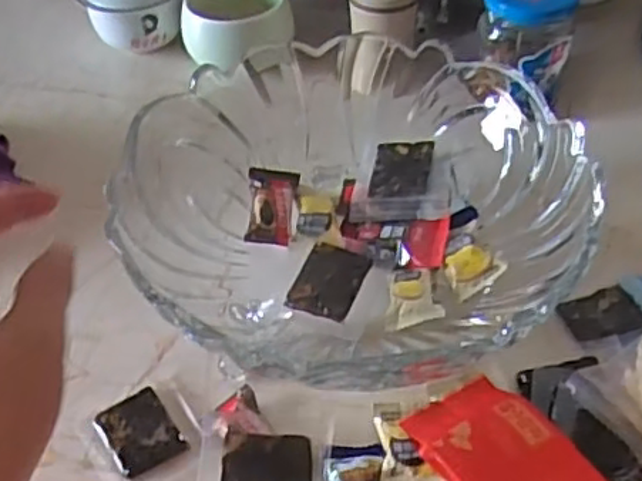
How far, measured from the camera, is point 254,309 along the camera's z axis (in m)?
0.41

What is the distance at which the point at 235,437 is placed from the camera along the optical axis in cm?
37.7

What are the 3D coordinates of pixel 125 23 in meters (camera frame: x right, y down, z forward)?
(-0.147, -0.163, 0.597)

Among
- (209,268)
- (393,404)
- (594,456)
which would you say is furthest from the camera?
(209,268)

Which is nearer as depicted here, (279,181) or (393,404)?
(393,404)

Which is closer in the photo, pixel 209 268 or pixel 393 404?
pixel 393 404

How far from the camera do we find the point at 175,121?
42.9 cm

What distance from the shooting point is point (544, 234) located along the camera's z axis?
0.40m

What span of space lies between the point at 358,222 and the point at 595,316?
138 millimetres

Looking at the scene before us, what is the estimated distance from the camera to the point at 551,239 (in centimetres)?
39.3

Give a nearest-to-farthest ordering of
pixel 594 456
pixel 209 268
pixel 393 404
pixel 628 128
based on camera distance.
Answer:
pixel 594 456 < pixel 393 404 < pixel 209 268 < pixel 628 128

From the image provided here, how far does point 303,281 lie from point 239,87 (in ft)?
0.41

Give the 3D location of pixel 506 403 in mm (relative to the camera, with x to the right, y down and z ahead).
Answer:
(87, 76, 374)

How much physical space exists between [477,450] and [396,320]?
0.248 ft

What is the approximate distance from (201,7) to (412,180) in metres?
0.24

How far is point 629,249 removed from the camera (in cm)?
48.2

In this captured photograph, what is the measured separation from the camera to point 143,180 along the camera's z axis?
41.4cm

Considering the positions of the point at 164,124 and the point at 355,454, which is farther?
the point at 164,124

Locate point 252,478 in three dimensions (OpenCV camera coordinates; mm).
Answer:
(-31, 110, 367)

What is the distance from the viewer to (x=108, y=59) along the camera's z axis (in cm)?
63.3

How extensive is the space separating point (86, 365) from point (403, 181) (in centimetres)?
20.0

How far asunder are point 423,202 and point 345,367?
0.11m

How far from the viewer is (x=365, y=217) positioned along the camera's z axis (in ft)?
1.46
